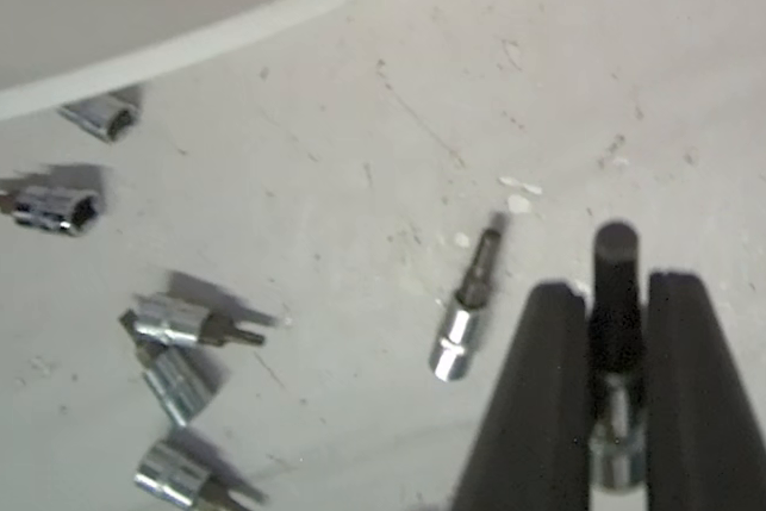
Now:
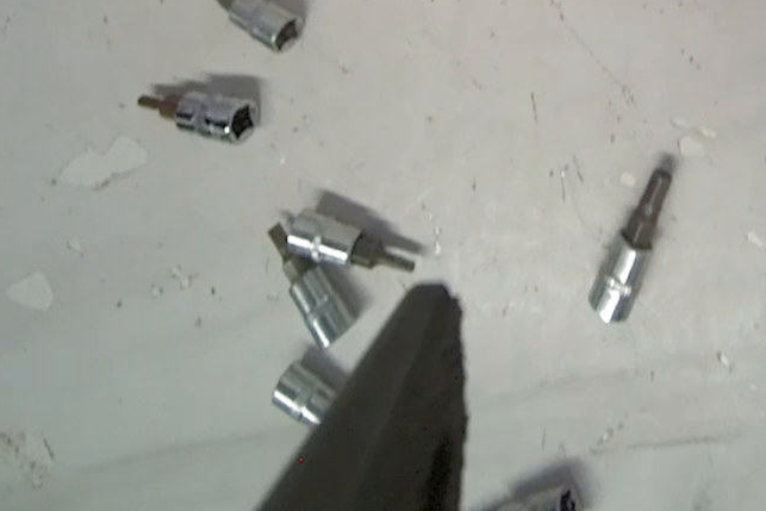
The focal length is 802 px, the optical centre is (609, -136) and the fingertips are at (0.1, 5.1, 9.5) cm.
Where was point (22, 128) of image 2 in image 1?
out of view
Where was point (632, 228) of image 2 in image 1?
[464, 290]
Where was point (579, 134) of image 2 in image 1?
[413, 198]
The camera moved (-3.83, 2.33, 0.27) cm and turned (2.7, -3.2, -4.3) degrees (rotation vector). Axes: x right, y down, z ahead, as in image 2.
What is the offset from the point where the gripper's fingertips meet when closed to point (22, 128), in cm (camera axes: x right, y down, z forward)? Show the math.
Match in image 1: out of view, so can't triangulate
Estimated depth ~ 25.5 cm
Right of the camera ~ -18.7 cm
Down from the camera ~ 7.8 cm
From the fingertips = (right, down, depth) - fingertips = (-18.7, 7.8, 25.5) - (0.1, 5.1, 9.5) = (-18.8, 2.7, 16.0) cm
Would closing now pinch that exact spot? no
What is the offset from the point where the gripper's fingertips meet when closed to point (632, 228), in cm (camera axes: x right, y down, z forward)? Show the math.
Match in image 1: (464, 290)
Lens distortion: small
Without the rotation = (464, 290) rotated by (-2.7, 3.2, 4.3) degrees = (473, 324)
Parallax in x = 473 - 632 = -159 px
Pixels from centre = 473 - 609 = -136 px
Depth = (focal length * move right - pixels from centre * move ahead) / parallax = (802 * (-3.83) - (-136) * 0.27) / (-159) = (-3071.66 - (-36.72)) / (-159) = -3034.94 / (-159) = 19.1 cm
Right of the camera ~ 0.5 cm
Down from the camera ~ 8.1 cm
From the fingertips = (right, down, depth) - fingertips = (0.5, 8.1, 19.1) - (0.1, 5.1, 9.5) = (0.4, 3.0, 9.6) cm
Would closing now pinch that exact spot? no
